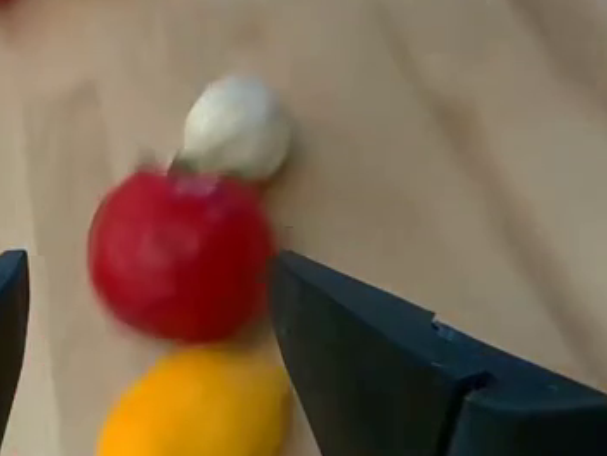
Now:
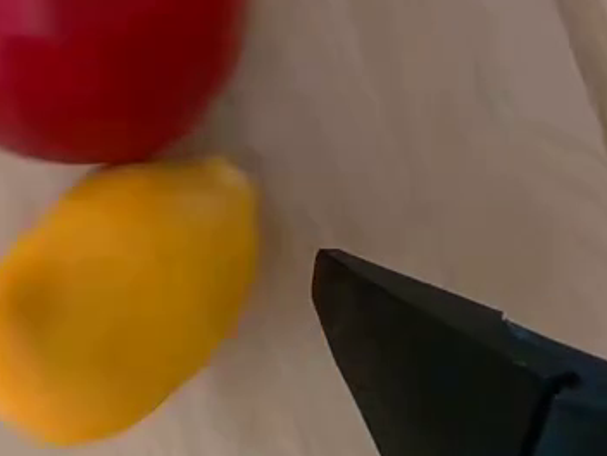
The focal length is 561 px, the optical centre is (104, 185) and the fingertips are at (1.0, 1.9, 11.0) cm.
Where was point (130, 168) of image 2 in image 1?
[199, 346]
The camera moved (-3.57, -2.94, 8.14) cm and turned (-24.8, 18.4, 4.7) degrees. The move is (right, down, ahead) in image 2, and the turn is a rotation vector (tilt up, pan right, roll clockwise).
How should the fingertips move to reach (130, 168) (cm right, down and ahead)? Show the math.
Same point in image 1: (199, 346)
Lens distortion: small
Corrected for the turn = (199, 346) rotated by (24.8, -18.4, -4.7) degrees = (17, 96)
Disparity in x = 17 - 130 = -113 px
Pixels from centre = 17 - 104 = -87 px
Depth = (focal length * move right - pixels from centre * move ahead) / disparity = (561 * (-3.57) - (-87) * 8.14) / (-113) = (-2002.77 - (-708.18)) / (-113) = -1294.59 / (-113) = 11.5 cm
Right of the camera = (x - centre x) * depth / focal length = (130 - 104) * 11.5 / 561 = 0.5 cm
Down from the camera = (y - centre y) * depth / focal length = (168 - 185) * 11.5 / 561 = -0.3 cm
Offset = (right, down, depth) - fingertips = (0.5, -0.3, 11.5) - (1.0, 1.9, 11.0) = (-0.5, -2.2, 0.5) cm
Would the fingertips close on that exact spot? no
